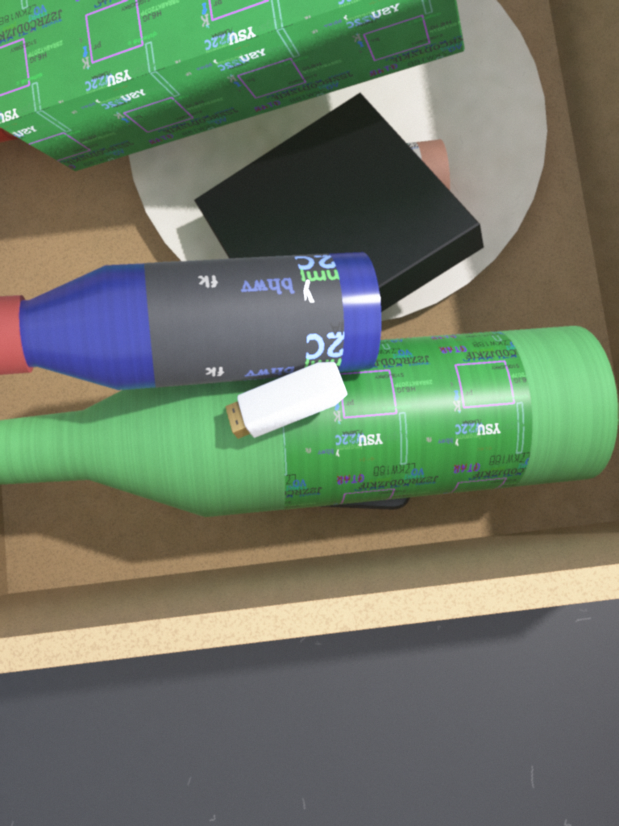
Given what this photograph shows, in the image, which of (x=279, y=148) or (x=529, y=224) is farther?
(x=529, y=224)

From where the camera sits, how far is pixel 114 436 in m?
0.316

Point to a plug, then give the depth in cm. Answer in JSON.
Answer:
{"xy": [286, 400], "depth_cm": 28.6}

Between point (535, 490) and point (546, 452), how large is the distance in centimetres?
12.2

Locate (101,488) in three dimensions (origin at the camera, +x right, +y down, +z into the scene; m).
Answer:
(-0.126, 0.046, 0.444)

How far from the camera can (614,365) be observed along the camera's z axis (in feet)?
1.480

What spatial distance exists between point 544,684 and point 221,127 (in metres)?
0.395

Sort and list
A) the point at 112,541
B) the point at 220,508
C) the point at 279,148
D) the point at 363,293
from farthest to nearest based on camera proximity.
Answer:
1. the point at 112,541
2. the point at 279,148
3. the point at 220,508
4. the point at 363,293

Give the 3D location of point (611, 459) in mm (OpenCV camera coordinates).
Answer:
(183, 28, 445)

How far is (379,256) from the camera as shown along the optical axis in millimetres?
359

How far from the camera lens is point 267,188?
402mm

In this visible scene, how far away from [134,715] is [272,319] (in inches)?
10.83

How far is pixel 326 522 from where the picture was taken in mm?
441

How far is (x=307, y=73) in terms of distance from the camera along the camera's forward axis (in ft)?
1.150

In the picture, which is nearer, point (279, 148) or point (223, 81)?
point (223, 81)

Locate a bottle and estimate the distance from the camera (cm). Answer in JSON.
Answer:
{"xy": [198, 321], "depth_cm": 27.2}

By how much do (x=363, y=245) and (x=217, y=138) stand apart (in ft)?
0.537

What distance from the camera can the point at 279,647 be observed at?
43.4cm

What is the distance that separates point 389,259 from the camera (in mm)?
357
